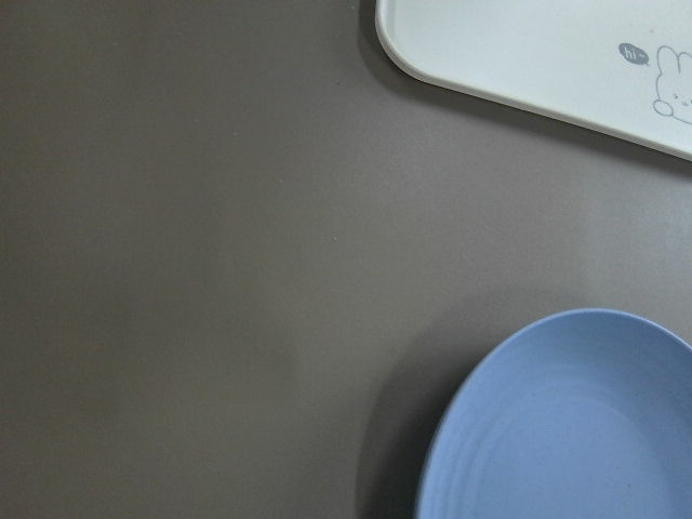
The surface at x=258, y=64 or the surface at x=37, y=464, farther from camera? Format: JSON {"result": "surface at x=258, y=64"}
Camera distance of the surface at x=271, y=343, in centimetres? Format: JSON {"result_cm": 23.6}
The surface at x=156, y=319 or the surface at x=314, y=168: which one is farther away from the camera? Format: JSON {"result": "surface at x=314, y=168"}
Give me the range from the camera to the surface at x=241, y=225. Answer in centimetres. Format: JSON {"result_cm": 24.3}
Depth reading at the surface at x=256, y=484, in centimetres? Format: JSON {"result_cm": 22.1}
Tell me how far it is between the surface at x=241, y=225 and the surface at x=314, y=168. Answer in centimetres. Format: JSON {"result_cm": 5.0}
